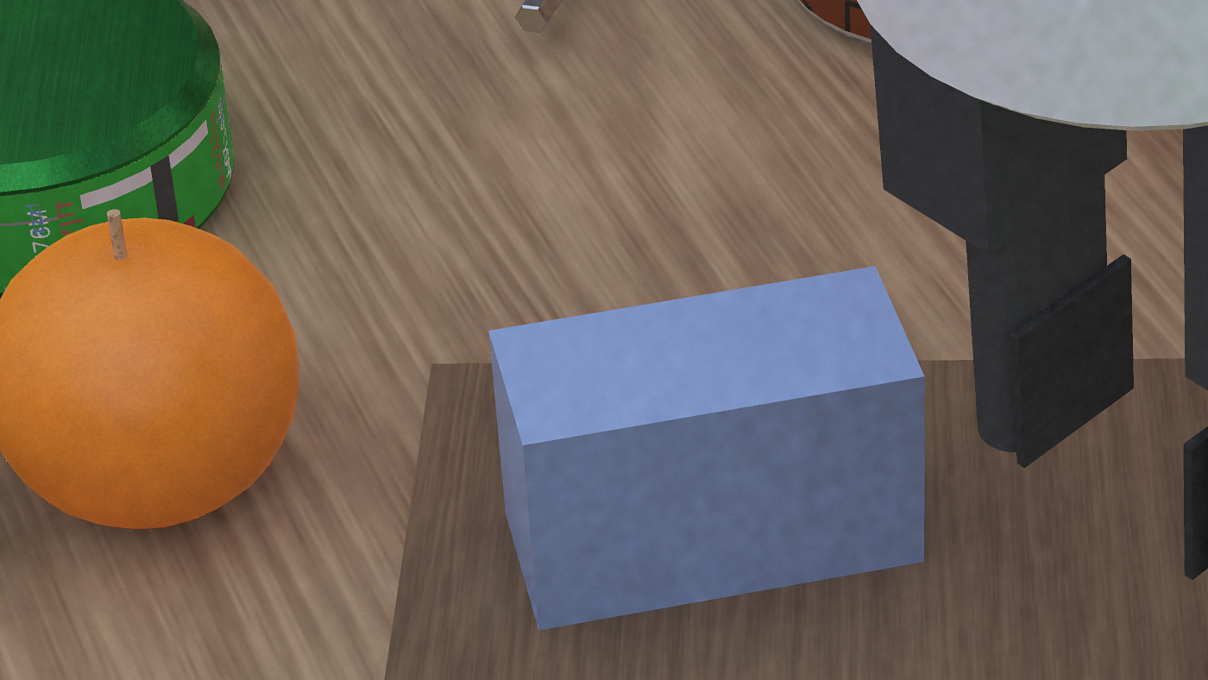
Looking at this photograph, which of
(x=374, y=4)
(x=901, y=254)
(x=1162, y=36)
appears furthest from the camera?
(x=374, y=4)

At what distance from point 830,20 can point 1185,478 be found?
0.328 metres

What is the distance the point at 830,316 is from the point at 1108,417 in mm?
75

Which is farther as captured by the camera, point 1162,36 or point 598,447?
point 598,447

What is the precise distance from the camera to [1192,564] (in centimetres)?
51.9

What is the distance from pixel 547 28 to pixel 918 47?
1.277 ft

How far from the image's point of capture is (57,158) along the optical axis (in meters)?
0.744

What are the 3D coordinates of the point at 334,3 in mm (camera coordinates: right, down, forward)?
(-63, -79, 849)

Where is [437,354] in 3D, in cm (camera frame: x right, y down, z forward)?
(-3.4, 0.3, 74.2)

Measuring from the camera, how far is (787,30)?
83.0 cm

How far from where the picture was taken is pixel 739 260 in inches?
29.99

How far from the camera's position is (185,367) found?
668mm

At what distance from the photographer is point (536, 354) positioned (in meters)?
0.666

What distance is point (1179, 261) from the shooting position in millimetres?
753

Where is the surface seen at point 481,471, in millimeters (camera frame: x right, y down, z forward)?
(-24, 26, 710)

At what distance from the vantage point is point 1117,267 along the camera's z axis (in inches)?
20.97

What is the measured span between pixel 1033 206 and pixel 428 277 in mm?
268

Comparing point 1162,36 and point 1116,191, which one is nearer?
point 1162,36

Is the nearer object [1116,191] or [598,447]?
[598,447]

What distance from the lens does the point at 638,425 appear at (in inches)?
25.52

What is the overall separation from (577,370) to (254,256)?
133 mm

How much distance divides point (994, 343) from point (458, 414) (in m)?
0.213

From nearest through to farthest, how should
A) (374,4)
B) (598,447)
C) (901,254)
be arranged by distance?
(598,447) → (901,254) → (374,4)
